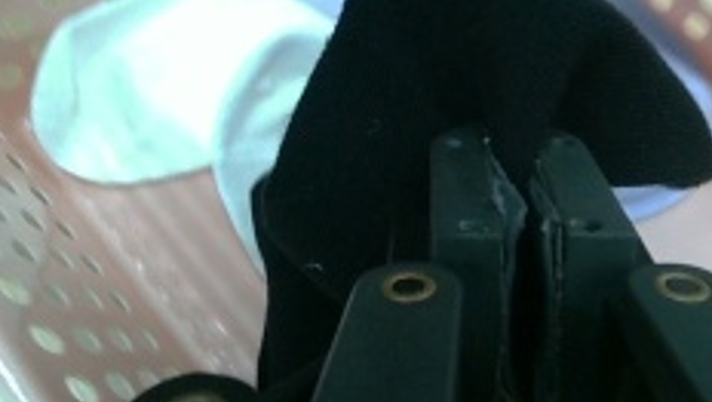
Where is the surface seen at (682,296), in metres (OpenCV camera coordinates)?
(0.034, 0.010, 0.066)

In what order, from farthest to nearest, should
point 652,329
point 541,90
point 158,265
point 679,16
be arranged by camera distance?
point 158,265 > point 679,16 > point 541,90 > point 652,329

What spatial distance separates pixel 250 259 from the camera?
23.1cm

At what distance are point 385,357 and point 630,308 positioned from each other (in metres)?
0.026

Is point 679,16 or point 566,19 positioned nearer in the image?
point 566,19

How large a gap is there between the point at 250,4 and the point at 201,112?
4.4 cm

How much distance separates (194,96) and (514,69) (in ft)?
0.522

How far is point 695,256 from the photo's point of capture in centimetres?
20.6

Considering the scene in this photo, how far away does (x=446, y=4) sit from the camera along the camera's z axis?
0.116m

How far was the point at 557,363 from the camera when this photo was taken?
78 mm

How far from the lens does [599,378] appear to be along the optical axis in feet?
0.253

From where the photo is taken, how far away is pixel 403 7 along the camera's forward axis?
0.120m

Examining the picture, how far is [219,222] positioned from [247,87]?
4.9 centimetres

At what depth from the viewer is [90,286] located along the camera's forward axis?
207mm

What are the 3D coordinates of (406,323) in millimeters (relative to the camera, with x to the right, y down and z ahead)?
(5, 12, 67)

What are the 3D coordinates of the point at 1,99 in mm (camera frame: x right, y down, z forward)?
(-120, -35, 243)

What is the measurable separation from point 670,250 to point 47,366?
0.176 metres

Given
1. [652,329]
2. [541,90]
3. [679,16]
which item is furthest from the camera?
[679,16]

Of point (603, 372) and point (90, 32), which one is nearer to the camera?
point (603, 372)

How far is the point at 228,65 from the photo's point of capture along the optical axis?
0.244 meters

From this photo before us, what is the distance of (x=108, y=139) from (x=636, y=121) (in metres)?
0.183

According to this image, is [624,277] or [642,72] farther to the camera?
[642,72]

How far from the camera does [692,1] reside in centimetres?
19.6
